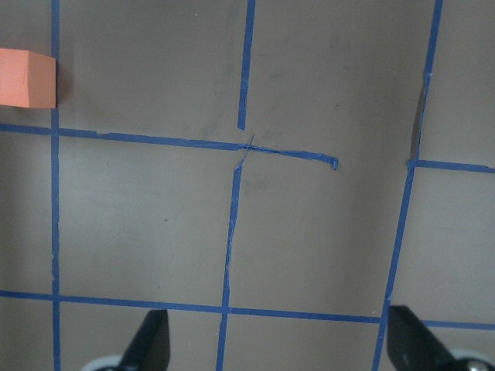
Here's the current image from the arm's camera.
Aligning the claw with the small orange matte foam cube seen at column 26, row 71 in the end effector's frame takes 26 centimeters to the left and 16 centimeters up.
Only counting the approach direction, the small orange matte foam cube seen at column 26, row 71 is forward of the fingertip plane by 26 centimeters.
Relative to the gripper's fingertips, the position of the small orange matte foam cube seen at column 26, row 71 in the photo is higher.
